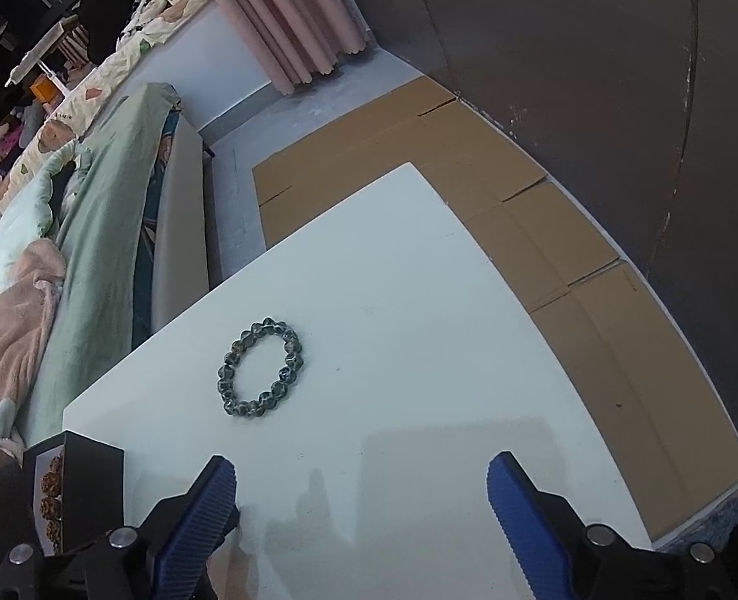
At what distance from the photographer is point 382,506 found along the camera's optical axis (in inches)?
6.90

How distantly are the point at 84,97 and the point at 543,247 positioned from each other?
1.764m

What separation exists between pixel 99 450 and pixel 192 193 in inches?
39.31

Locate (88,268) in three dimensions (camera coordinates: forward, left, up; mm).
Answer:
(532, 459, 68)

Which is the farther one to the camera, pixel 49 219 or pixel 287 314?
pixel 49 219

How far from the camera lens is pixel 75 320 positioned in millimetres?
459

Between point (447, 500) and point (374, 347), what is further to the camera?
point (374, 347)

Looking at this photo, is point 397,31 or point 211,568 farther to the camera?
point 397,31

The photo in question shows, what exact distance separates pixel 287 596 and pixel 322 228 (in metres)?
0.246

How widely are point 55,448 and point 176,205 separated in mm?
819

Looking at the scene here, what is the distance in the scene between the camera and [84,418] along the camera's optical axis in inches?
12.43

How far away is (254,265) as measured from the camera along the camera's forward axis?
0.305 meters

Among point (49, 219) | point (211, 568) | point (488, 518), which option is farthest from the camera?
point (49, 219)

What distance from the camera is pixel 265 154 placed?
1330mm

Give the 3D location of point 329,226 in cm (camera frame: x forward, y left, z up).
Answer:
(29.0, 2.9, 5.5)

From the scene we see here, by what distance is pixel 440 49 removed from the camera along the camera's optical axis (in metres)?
0.940

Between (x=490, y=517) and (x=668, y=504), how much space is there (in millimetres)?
520

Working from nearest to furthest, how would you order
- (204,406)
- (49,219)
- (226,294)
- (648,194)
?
1. (204,406)
2. (226,294)
3. (648,194)
4. (49,219)

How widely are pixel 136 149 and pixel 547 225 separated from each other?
39.60 inches

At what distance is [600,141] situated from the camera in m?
0.547

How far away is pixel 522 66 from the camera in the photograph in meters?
0.632

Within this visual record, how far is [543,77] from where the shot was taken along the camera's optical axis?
0.592m

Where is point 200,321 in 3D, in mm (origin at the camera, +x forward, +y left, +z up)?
(301, 137, -15)
